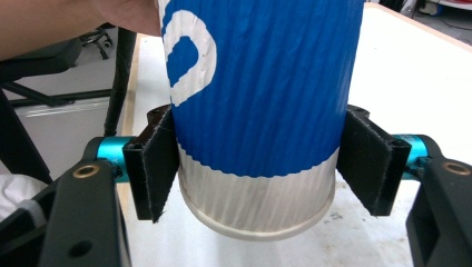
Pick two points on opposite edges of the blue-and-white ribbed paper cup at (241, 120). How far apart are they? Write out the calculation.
Actual size: about 5.9 cm
Edge pixels: (175, 120), (343, 120)
Apparent size = 343 - 175 = 168 px
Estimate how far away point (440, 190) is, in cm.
6.0
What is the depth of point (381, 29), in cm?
44.9
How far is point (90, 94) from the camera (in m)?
1.41
